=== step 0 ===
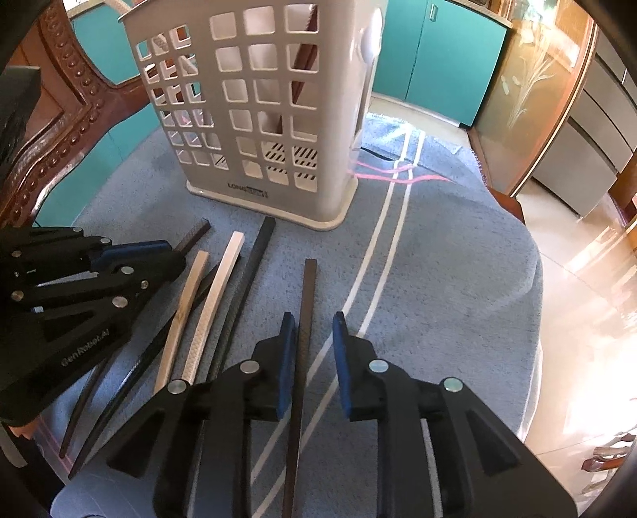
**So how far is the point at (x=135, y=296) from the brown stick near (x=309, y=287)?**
3.6 inches

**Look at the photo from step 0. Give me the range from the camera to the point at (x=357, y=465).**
3.6 inches

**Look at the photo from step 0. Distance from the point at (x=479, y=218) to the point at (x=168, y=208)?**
9.3 inches

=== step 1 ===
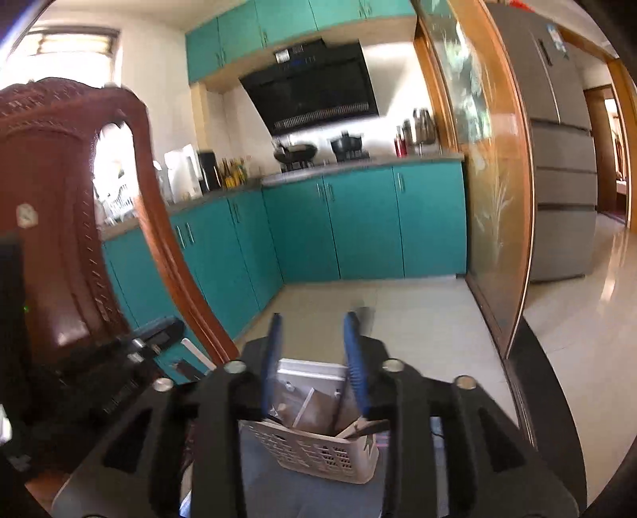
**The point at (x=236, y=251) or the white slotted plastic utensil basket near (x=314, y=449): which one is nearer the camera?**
the white slotted plastic utensil basket near (x=314, y=449)

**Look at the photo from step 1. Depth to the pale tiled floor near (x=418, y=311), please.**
48.2 inches

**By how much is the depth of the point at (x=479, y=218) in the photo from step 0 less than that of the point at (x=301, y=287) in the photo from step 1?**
63.4 inches

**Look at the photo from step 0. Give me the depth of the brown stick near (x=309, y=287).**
5.4 inches

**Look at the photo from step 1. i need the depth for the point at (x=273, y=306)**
61.7 inches

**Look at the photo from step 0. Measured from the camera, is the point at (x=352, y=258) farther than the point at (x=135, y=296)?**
yes

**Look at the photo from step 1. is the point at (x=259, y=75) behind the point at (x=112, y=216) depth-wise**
yes

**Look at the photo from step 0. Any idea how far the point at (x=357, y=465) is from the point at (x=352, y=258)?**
4.8 inches

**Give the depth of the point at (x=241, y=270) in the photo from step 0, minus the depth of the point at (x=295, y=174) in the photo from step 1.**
-51.0 inches

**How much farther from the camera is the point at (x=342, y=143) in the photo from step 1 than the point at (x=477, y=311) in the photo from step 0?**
54.2 inches

